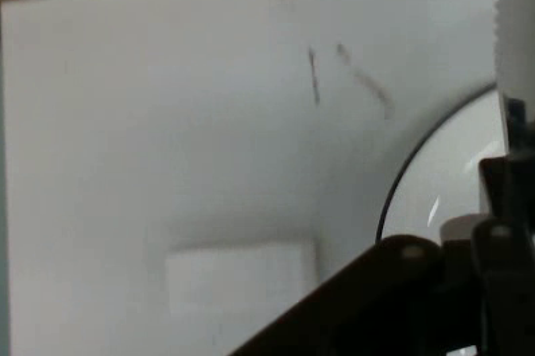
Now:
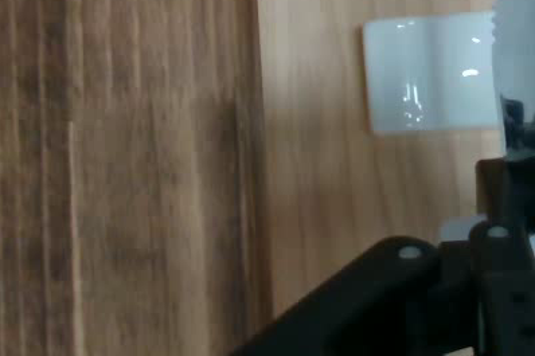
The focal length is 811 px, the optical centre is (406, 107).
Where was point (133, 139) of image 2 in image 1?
out of view
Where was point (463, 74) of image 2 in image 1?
out of view
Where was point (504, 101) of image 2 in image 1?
moved
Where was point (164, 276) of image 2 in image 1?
out of view
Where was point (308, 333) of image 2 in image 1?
on the gripper
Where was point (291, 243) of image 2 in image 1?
out of view
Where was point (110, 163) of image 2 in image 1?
out of view
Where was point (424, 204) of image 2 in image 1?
out of view
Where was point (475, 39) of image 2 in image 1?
out of view
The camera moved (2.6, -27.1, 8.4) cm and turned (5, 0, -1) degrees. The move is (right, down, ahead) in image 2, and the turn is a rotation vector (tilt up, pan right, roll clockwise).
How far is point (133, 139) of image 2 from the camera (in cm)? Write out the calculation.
Match in image 1: out of view, so can't triangulate
Estimated depth ~ 21.7 cm
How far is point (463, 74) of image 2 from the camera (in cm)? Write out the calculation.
Match in image 1: out of view, so can't triangulate
Estimated depth ~ 29.3 cm
